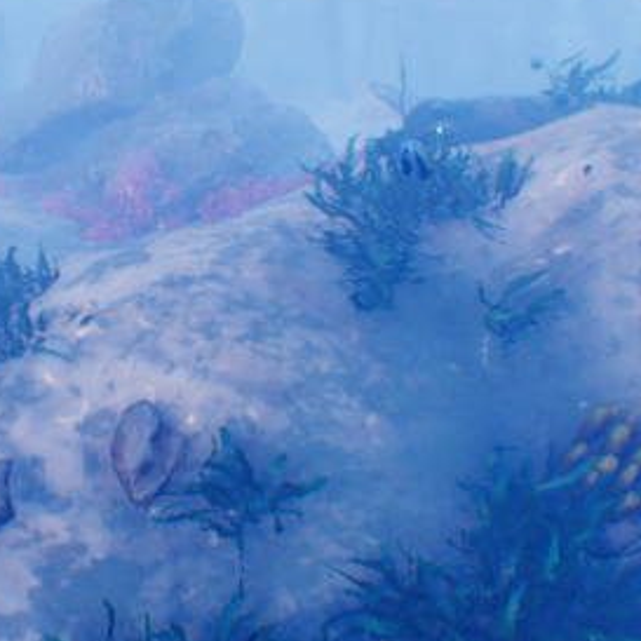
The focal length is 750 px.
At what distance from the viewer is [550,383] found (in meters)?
9.88

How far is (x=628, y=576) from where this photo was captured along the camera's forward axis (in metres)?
8.37

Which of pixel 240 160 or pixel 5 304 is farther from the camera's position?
pixel 240 160

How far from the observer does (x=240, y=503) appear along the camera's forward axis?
825cm

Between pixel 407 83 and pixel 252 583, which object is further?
pixel 407 83

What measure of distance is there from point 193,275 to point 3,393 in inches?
118

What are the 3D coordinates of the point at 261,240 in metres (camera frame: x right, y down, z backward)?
(-0.92, -1.20, -11.00)

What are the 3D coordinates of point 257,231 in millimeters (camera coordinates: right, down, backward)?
(-1011, -1362, -11206)

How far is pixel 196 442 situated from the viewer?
8672 millimetres

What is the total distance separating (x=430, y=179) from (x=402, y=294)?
6.41 ft

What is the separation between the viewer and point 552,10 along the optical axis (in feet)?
107

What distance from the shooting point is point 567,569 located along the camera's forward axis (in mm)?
7411

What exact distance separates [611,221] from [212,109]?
1190 centimetres

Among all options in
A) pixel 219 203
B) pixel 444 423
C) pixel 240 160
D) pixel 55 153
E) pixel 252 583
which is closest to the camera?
pixel 252 583

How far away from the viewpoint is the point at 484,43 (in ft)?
108

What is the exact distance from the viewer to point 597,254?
34.2 feet

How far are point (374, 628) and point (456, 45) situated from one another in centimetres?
3010

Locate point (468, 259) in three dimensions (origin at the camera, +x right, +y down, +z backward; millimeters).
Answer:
(1879, -883, -10885)

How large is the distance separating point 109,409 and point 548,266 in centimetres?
595

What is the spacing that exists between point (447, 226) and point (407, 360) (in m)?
2.31

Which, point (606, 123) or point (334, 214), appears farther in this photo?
point (606, 123)

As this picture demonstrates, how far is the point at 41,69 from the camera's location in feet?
63.2

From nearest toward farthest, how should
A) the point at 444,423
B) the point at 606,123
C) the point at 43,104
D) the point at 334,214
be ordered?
the point at 444,423, the point at 334,214, the point at 606,123, the point at 43,104
